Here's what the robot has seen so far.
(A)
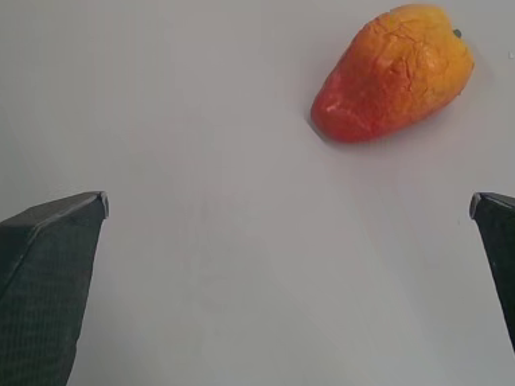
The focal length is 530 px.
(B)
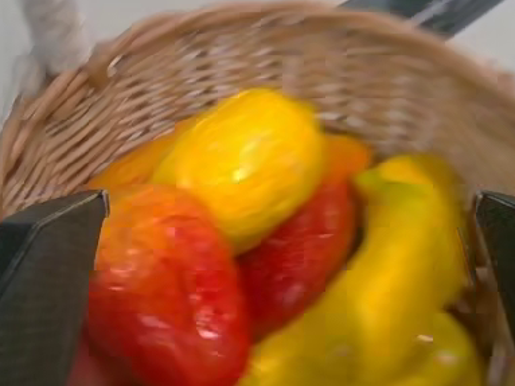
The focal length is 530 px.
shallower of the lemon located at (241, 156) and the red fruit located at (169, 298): red fruit
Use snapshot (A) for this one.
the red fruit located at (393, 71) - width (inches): 1.7
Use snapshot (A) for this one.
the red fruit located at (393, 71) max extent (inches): 2.8
